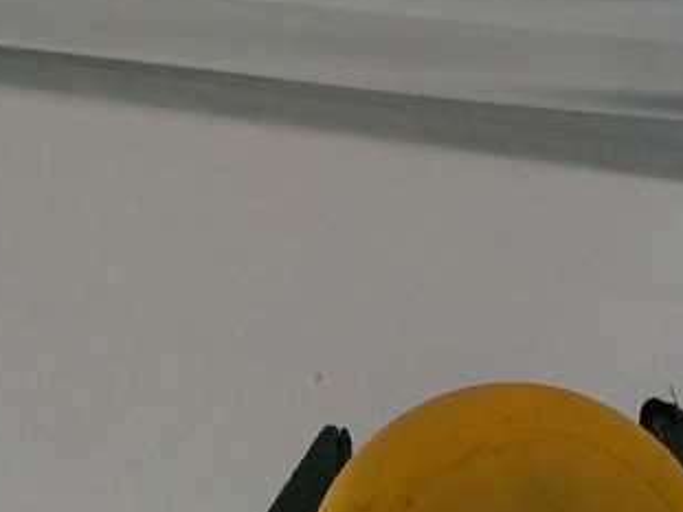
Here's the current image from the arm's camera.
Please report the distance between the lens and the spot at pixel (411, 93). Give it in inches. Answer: 34.4 in.
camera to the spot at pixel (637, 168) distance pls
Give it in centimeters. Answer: 85.3 cm.
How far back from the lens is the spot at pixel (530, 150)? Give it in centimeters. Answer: 87.0 cm.
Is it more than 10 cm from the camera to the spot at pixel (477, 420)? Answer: No.
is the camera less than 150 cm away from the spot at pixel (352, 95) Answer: Yes.
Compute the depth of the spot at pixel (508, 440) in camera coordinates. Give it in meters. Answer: 0.073 m.
